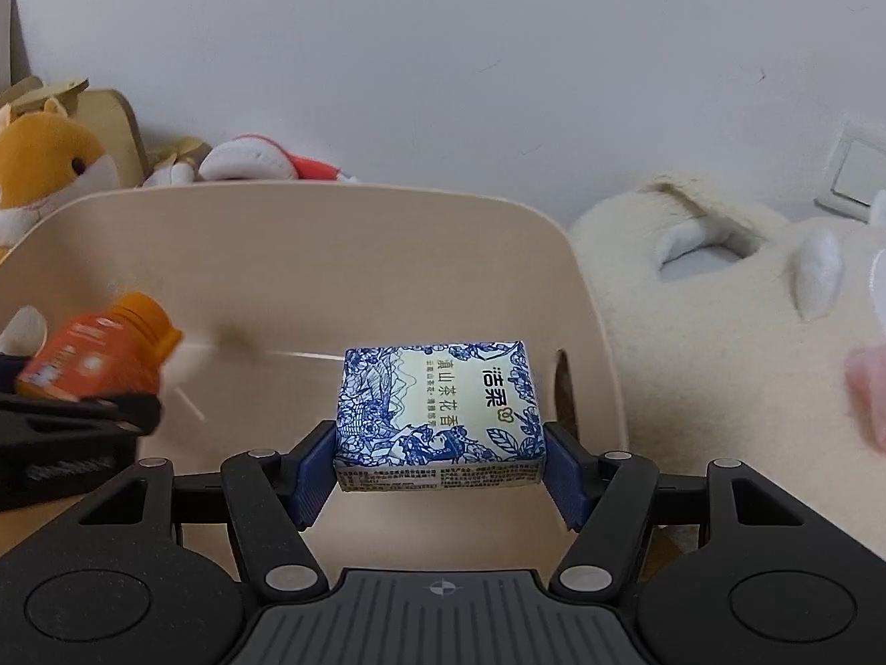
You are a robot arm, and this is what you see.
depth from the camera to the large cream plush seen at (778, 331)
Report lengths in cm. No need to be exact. 17 cm.
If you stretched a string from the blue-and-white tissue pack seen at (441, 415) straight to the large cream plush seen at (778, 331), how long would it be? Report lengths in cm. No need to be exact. 14 cm.
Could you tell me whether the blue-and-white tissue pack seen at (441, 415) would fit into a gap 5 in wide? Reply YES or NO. YES.
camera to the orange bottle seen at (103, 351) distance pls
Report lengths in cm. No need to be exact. 18 cm.
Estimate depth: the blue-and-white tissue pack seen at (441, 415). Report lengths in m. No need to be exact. 0.13 m.
